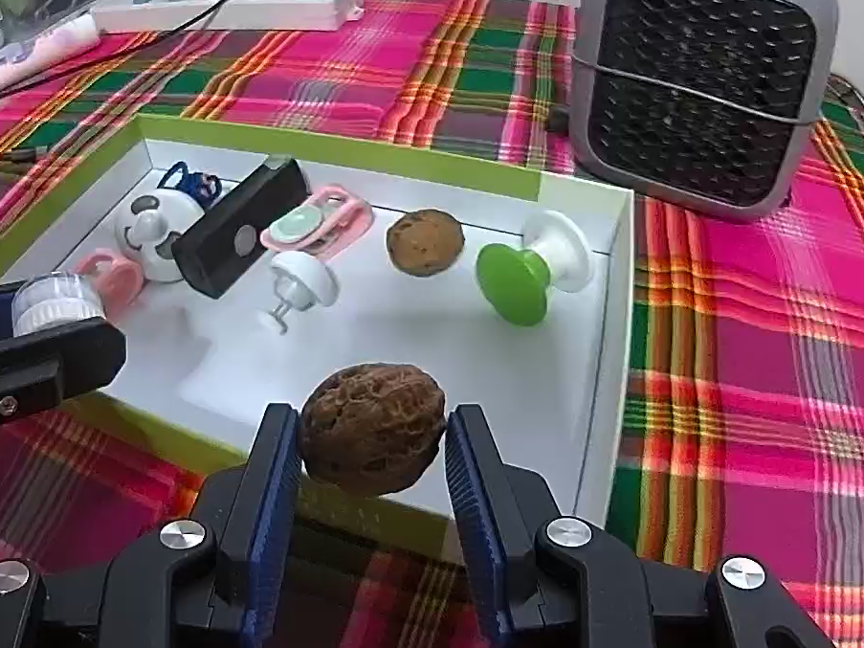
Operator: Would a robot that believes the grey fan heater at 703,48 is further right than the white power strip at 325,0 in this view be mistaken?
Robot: No
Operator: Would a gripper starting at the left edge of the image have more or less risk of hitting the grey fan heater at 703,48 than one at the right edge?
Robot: Less
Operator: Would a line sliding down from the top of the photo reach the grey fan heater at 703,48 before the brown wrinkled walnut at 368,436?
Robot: Yes
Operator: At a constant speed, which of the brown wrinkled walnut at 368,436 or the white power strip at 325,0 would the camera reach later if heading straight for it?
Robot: The white power strip
